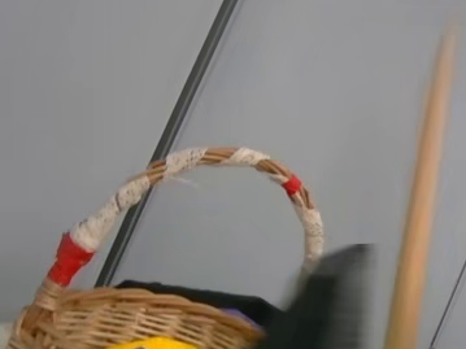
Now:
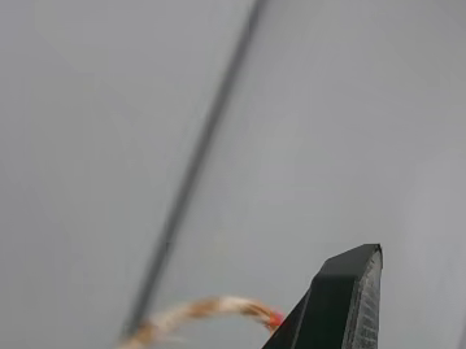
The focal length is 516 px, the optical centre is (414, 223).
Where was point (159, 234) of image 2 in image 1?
[164, 127]
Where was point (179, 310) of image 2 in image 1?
[192, 156]
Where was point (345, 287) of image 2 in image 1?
on the gripper
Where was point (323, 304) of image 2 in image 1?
on the gripper
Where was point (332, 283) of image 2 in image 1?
on the gripper
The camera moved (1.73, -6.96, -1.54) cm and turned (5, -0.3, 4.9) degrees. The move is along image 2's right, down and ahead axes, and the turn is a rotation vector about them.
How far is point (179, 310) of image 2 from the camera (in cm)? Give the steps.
In image 1: (192, 156)
Lens distortion: small
Without the rotation = (192, 156) rotated by (-5, 0.3, -4.9) degrees = (194, 220)
Shift in y = 220 - 310 = -90 px
Pixels from centre = 220 - 223 = -3 px
Depth = (focal length · move down - pixels from centre · move ahead) / shift = (516 · (-6.96) - (-3) · (-1.54)) / (-90) = (-3591.36 - 4.62) / (-90) = -3595.98 / (-90) = 40.0 cm
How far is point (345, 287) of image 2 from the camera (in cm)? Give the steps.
In image 1: it moves with the camera, so can't triangulate
Estimated depth ≈ 7.8 cm
